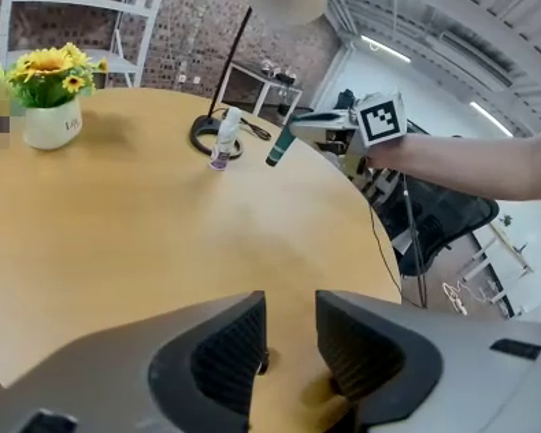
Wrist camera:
Could you check which is nearer to the camera, pixel (x=211, y=78) or pixel (x=184, y=233)?
[A] pixel (x=184, y=233)
[B] pixel (x=211, y=78)
Answer: A
How far back from the lens is pixel (x=322, y=369)?
[A] 45.7 cm
[B] 23.9 cm
[C] 6.6 cm
[D] 12.5 cm
Answer: B
which one is more distant pixel (x=112, y=170) or pixel (x=211, y=117)
[A] pixel (x=211, y=117)
[B] pixel (x=112, y=170)
Answer: A
